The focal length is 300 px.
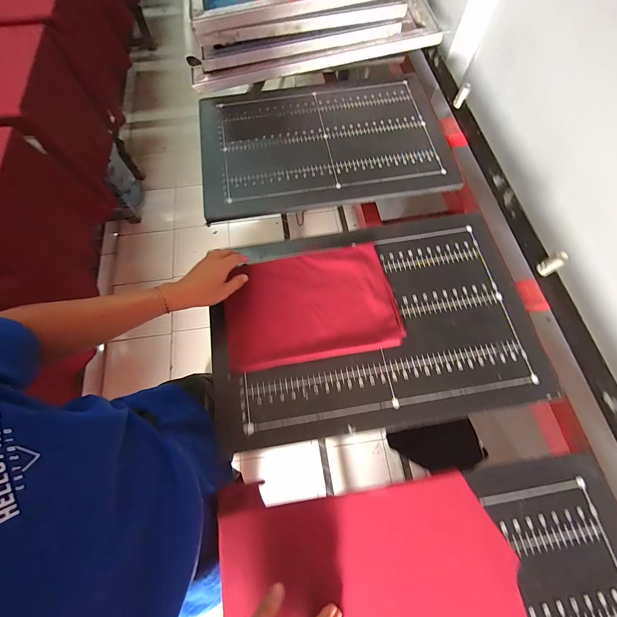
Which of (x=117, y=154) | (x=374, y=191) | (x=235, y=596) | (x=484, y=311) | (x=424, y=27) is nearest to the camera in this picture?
(x=235, y=596)

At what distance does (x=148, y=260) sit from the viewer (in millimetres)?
1902

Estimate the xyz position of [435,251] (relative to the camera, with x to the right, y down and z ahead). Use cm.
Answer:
(26.6, -11.9, 63.5)

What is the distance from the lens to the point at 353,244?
2.089 ft

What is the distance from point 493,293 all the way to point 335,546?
1.709ft

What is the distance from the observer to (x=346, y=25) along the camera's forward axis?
775 millimetres

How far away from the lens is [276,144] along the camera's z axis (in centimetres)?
75.9

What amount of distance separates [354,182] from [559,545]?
74.6 cm

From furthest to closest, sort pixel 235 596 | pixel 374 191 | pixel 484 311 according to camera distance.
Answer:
1. pixel 374 191
2. pixel 484 311
3. pixel 235 596

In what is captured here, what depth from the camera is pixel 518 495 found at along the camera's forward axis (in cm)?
47.4

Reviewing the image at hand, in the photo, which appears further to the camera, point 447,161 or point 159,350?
point 159,350

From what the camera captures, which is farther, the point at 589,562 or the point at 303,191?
the point at 303,191

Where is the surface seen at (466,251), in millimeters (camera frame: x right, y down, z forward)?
(330, -118, 635)

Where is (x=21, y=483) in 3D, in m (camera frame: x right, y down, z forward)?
(-0.204, 0.125, 0.212)

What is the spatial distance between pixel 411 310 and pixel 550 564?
423 mm

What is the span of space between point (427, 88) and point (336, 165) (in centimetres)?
53.6

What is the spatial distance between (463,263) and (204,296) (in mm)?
512

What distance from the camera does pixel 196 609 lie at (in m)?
0.44

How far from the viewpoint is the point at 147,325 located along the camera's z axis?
155.1 cm

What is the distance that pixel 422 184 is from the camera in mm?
710

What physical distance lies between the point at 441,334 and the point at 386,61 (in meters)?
0.81

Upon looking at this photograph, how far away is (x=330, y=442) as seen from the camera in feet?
4.38

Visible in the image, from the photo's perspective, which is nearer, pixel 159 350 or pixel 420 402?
pixel 420 402
